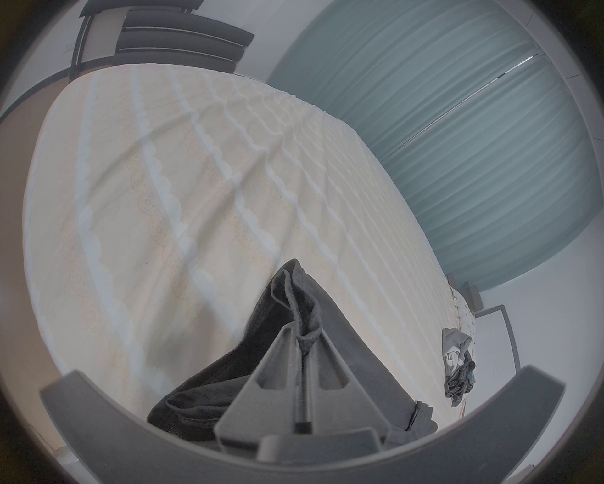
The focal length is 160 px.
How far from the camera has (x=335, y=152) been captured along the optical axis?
0.456 m

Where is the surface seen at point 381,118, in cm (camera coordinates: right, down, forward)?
(69.8, -106.3, 111.6)

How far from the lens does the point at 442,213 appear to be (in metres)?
1.159

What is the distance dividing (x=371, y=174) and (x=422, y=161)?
936 mm

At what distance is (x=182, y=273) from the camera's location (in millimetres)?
107

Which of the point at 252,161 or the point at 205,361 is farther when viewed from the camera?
the point at 252,161

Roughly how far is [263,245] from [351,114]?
166.2cm

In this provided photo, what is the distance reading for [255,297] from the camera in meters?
0.138

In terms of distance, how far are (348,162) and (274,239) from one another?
44.9 centimetres

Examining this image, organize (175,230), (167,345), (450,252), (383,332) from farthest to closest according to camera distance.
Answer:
1. (450,252)
2. (383,332)
3. (175,230)
4. (167,345)

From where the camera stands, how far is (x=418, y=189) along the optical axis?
47.57 inches

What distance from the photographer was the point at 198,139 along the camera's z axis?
162 millimetres

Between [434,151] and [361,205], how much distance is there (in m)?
1.305

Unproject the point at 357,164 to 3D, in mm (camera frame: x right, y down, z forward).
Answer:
(210, -289, 557)

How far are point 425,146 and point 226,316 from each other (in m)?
1.652

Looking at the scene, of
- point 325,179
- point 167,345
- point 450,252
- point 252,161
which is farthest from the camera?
point 450,252

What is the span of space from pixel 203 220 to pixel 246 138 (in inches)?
6.40

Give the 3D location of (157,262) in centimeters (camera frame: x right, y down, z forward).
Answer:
(-10.8, 1.6, 9.7)

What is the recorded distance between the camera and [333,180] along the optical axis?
349 mm

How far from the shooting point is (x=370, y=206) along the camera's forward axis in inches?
17.03

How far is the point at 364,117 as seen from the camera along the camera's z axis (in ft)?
3.881

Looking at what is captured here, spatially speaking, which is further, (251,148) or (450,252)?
(450,252)

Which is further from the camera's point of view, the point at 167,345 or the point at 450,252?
the point at 450,252
